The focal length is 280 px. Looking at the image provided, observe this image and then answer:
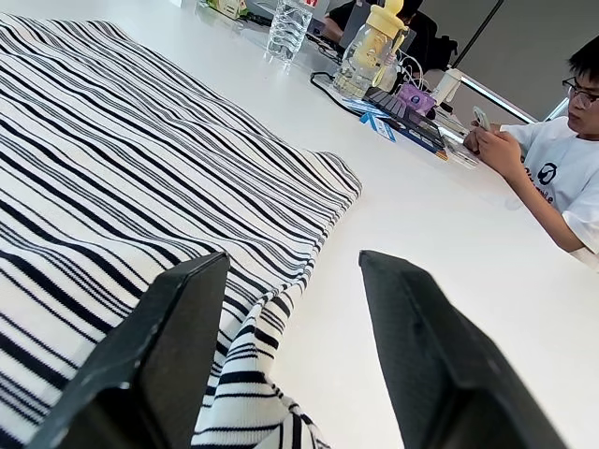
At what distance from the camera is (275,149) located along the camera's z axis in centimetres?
29.0

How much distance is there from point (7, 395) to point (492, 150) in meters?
0.997

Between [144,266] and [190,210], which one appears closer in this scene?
[144,266]

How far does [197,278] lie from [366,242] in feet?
0.637

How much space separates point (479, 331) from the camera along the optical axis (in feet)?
0.195

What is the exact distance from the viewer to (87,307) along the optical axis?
110 millimetres

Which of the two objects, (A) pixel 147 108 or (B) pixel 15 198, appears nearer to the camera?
(B) pixel 15 198

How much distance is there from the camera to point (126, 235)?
0.149m

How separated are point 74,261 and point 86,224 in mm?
33

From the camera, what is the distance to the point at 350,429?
5.14 inches

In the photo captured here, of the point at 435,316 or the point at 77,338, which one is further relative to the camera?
the point at 77,338

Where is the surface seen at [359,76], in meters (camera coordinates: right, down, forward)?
(0.136, -0.363, 0.624)

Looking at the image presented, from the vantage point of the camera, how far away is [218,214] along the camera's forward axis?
0.629 feet

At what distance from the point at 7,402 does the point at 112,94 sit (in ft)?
0.791

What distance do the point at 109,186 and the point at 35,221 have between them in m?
0.044

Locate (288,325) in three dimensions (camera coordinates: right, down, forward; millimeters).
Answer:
(-5, 46, 154)

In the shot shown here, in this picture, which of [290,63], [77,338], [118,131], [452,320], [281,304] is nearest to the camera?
[452,320]

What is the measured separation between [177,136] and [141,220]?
0.349 ft

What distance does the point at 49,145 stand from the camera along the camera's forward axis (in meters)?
0.167

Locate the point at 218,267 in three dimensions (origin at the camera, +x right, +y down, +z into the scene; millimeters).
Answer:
(-26, 8, 92)

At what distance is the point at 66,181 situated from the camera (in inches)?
6.15

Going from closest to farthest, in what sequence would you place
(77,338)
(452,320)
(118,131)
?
(452,320) < (77,338) < (118,131)

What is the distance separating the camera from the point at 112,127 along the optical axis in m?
0.207
